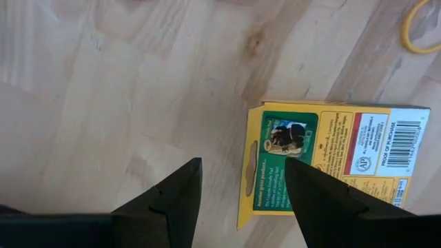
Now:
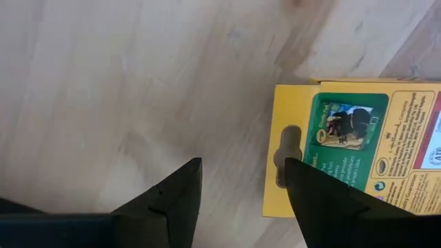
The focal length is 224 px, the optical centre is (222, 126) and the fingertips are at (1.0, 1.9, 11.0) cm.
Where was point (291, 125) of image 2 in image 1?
[254, 140]
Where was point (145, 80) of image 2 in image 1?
[145, 117]
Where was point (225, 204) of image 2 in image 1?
[214, 213]
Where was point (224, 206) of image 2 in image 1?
[213, 215]
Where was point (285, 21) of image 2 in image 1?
[245, 67]
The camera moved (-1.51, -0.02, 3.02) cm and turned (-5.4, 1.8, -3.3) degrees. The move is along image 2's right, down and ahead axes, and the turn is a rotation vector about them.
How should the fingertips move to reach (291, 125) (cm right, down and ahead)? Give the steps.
Match in image 1: (254, 140)
Lens distortion: small
With the camera's turn undone = (254, 140) rotated by (5.4, -1.8, 3.3) degrees = (247, 120)
Shift in x = 247 - 291 = -44 px
Pixels from centre = 247 - 222 = 25 px
Depth = (focal length * move right - pixels from centre * move ahead) / shift = (224 * (-1.51) - 25 * 3.02) / (-44) = (-338.24 - 75.5) / (-44) = -413.74 / (-44) = 9.4 cm
Right of the camera = (x - centre x) * depth / focal length = (291 - 222) * 9.4 / 224 = 2.9 cm
Down from the camera = (y - centre y) * depth / focal length = (125 - 126) * 9.4 / 224 = 0.0 cm
Offset = (right, down, depth) - fingertips = (2.9, 0.0, 9.4) - (1.0, 1.9, 11.0) = (1.9, -1.9, -1.6) cm
If I closed now, would that point be between the fingertips? no
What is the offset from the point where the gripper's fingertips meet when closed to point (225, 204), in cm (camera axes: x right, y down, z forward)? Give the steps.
Match in image 1: (214, 213)
Lens distortion: small
With the camera's turn undone = (214, 213) rotated by (5.4, -1.8, 3.3) degrees = (203, 189)
Shift in x = 203 - 225 = -22 px
Pixels from centre = 203 - 222 = -19 px
Depth = (focal length * move right - pixels from centre * move ahead) / shift = (224 * (-1.51) - (-19) * 3.02) / (-22) = (-338.24 - (-57.38)) / (-22) = -280.86 / (-22) = 12.8 cm
Right of the camera = (x - centre x) * depth / focal length = (225 - 222) * 12.8 / 224 = 0.2 cm
Down from the camera = (y - centre y) * depth / focal length = (204 - 126) * 12.8 / 224 = 4.5 cm
Offset = (right, down, depth) - fingertips = (0.2, 4.5, 12.8) - (1.0, 1.9, 11.0) = (-0.8, 2.6, 1.8) cm
If I closed now, would that point be between the fingertips? no
